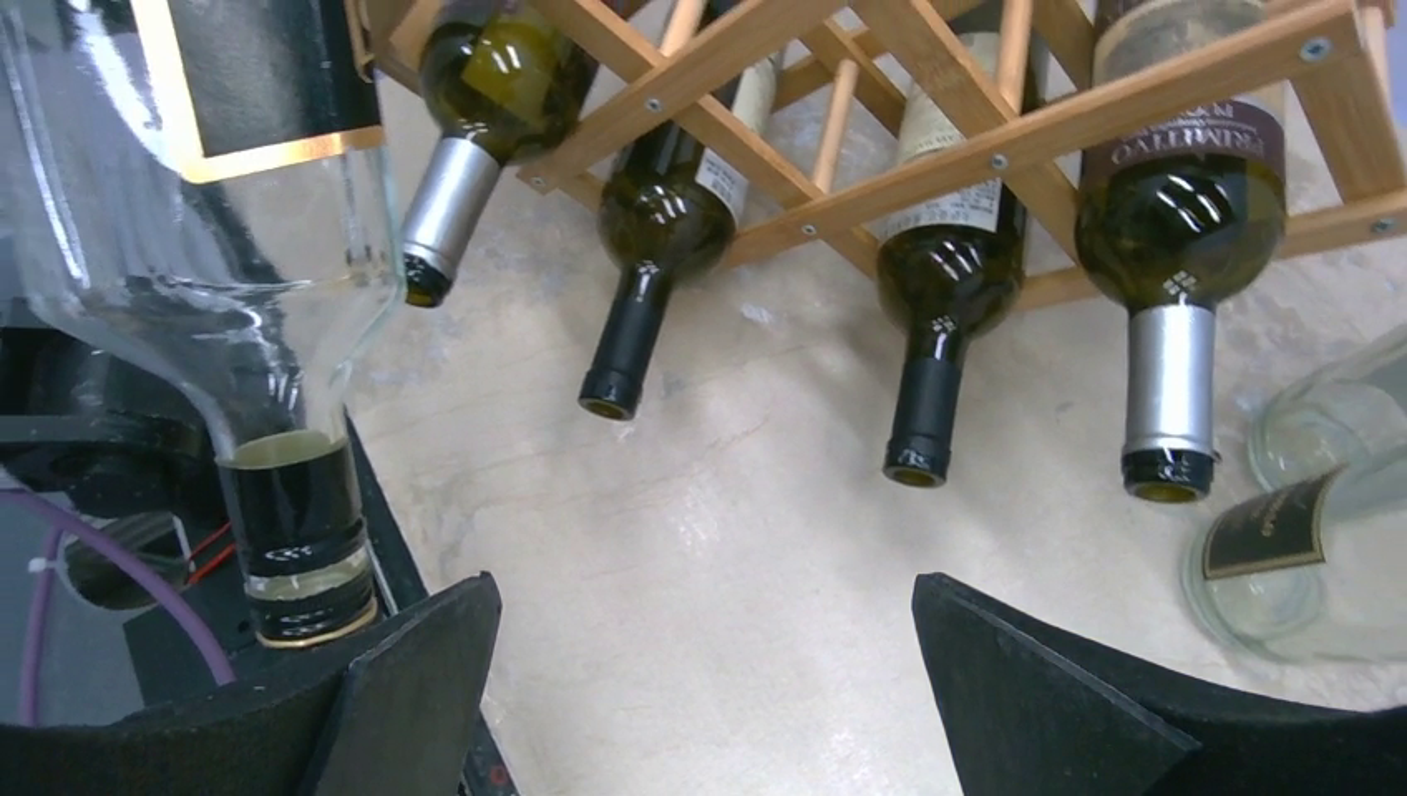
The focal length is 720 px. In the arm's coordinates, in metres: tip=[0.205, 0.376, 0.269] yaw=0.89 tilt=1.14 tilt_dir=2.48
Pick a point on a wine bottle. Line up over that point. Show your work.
Wine bottle: at (1180, 228)
Spot straight below the gripper: (729, 666)
Gap right in the picture ≈ 0.179 m
Gap up in the picture ≈ 0.143 m
Picture right, in the arm's axes = (cos(yaw), sin(yaw)) = (cos(0.89), sin(0.89)) = (0.629, 0.777)
Picture up, in the arm's axes = (-sin(yaw), cos(yaw)) = (-0.777, 0.629)
Move = gap right × picture right + gap up × picture up = 0.179 × (0.629, 0.777) + 0.143 × (-0.777, 0.629) = (0.001, 0.229) m
Goal = tip + move = (0.205, 0.376) + (0.001, 0.229) = (0.206, 0.605) m
Distance to move = √(0.001² + 0.229²) = 0.229 m
Lined up already (within 0.02 m)? 0.229 ≥ 0.02, so no
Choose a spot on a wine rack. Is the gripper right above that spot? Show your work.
Wine rack: at (1316, 45)
Spot straight below the gripper: (729, 666)
Gap right in the picture ≈ 0.192 m
Gap up in the picture ≈ 0.165 m
Picture right, in the arm's axes = (cos(yaw), sin(yaw)) = (cos(0.89), sin(0.89)) = (0.629, 0.777)
Picture up, in the arm's axes = (-sin(yaw), cos(yaw)) = (-0.777, 0.629)
Move = gap right × picture right + gap up × picture up = 0.192 × (0.629, 0.777) + 0.165 × (-0.777, 0.629) = (-0.007, 0.253) m
Goal = tip + move = (0.205, 0.376) + (-0.007, 0.253) = (0.198, 0.629) m
Distance to move = √((-0.007)² + 0.253²) = 0.253 m
Lined up (within 0.02 m)? 0.253 ≥ 0.02, so no
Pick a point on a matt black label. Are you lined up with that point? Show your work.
Matt black label: at (1263, 538)
Spot straight below the gripper: (729, 666)
Gap right in the picture ≈ 0.243 m
Gap up in the picture ≈ 0.045 m
Picture right, in the arm's axes = (cos(yaw), sin(yaw)) = (cos(0.89), sin(0.89)) = (0.629, 0.777)
Picture up, in the arm's axes = (-sin(yaw), cos(yaw)) = (-0.777, 0.629)
Move = gap right × picture right + gap up × picture up = 0.243 × (0.629, 0.777) + 0.045 × (-0.777, 0.629) = (0.118, 0.217) m
Goal = tip + move = (0.205, 0.376) + (0.118, 0.217) = (0.323, 0.593) m
Distance to move = √(0.118² + 0.217²) = 0.247 m
Lined up (within 0.02 m)? 0.247 ≥ 0.02, so no
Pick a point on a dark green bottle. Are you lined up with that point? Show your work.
Dark green bottle: at (949, 281)
Spot straight below the gripper: (729, 666)
Gap right in the picture ≈ 0.112 m
Gap up in the picture ≈ 0.167 m
Picture right, in the arm's axes = (cos(yaw), sin(yaw)) = (cos(0.89), sin(0.89)) = (0.629, 0.777)
Picture up, in the arm's axes = (-sin(yaw), cos(yaw)) = (-0.777, 0.629)
Move = gap right × picture right + gap up × picture up = 0.112 × (0.629, 0.777) + 0.167 × (-0.777, 0.629) = (-0.059, 0.192) m
Goal = tip + move = (0.205, 0.376) + (-0.059, 0.192) = (0.146, 0.568) m
Distance to move = √((-0.059)² + 0.192²) = 0.201 m
Lined up (within 0.02 m)? 0.201 ≥ 0.02, so no
